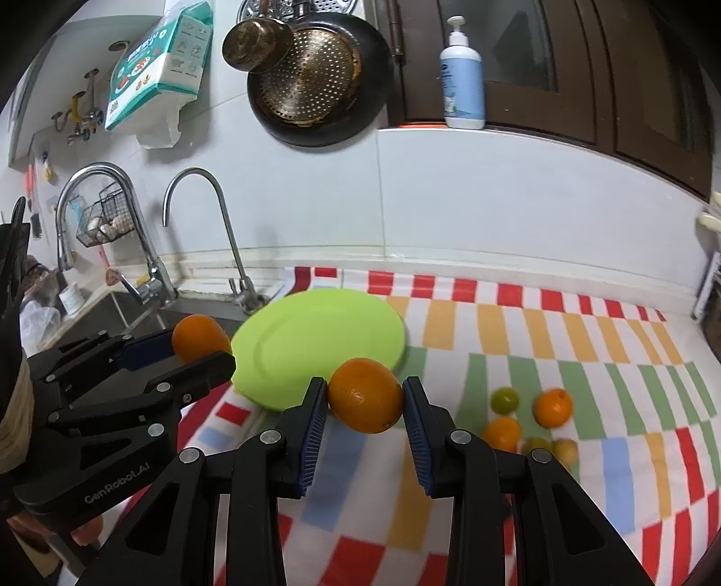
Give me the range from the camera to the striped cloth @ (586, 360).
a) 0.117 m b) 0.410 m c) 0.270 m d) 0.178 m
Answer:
c) 0.270 m
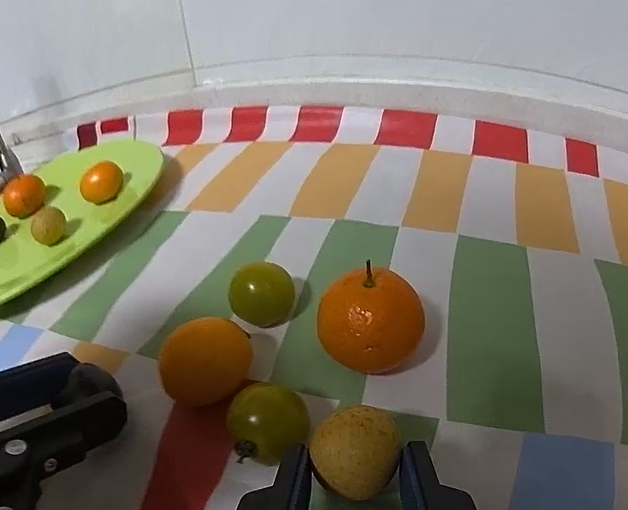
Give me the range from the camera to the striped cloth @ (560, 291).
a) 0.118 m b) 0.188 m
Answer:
b) 0.188 m
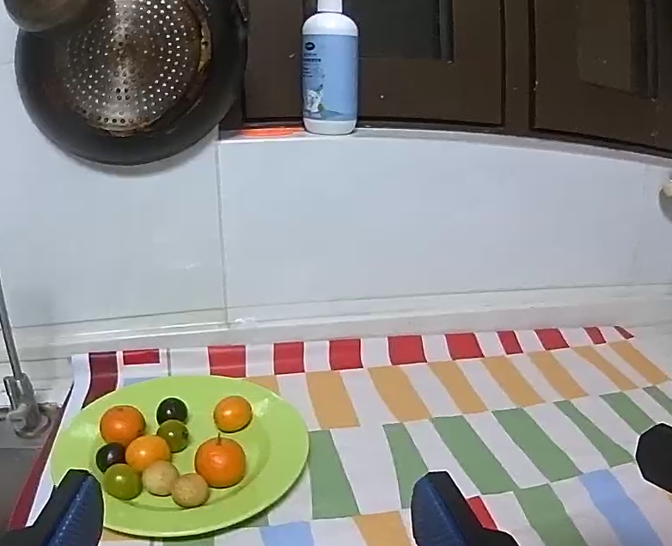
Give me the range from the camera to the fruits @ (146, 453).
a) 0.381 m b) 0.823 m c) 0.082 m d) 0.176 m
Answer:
a) 0.381 m
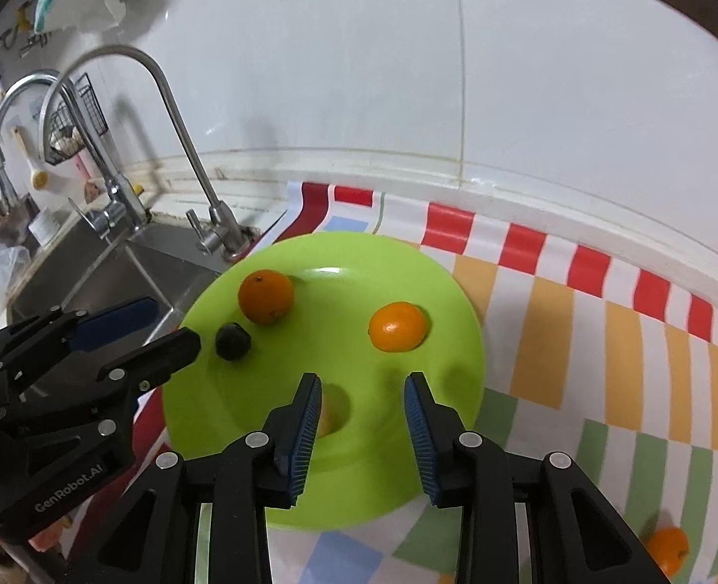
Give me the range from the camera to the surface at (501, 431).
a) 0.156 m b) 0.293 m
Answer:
a) 0.156 m
